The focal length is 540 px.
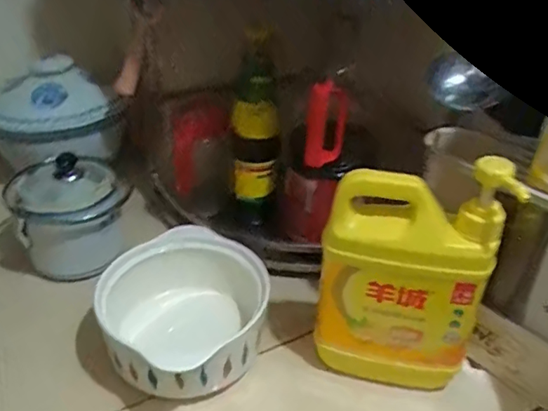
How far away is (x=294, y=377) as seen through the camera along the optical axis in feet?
1.837

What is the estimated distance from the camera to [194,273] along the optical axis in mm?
607

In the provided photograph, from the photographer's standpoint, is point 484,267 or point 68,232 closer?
point 484,267

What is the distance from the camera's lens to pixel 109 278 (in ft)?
1.848

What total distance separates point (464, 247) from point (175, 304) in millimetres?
324

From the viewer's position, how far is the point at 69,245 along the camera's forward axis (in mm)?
630

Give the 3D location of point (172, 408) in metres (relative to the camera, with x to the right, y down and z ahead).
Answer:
(-0.100, 0.200, 0.531)

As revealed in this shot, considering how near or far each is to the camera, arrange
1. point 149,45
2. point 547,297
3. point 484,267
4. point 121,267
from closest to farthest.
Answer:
point 484,267
point 547,297
point 121,267
point 149,45

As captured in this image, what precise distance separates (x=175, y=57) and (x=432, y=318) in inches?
18.55

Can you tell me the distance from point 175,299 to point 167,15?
0.356 meters

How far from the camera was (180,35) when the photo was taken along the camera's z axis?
710 mm

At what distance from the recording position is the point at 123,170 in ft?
2.656

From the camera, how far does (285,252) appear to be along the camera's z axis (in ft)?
2.139

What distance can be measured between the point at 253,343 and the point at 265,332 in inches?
3.64

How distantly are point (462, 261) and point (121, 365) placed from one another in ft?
1.035

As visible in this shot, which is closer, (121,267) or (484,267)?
(484,267)

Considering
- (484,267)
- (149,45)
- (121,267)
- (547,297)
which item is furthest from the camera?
(149,45)

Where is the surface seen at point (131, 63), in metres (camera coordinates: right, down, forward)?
(-0.181, -0.180, 0.684)

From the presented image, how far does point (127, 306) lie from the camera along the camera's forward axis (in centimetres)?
58.6

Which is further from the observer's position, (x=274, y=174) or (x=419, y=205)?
(x=274, y=174)

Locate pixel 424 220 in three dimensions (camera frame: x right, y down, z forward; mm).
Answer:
(126, 13, 452)

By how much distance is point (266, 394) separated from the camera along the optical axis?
0.543 meters

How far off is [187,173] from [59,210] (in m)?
0.168
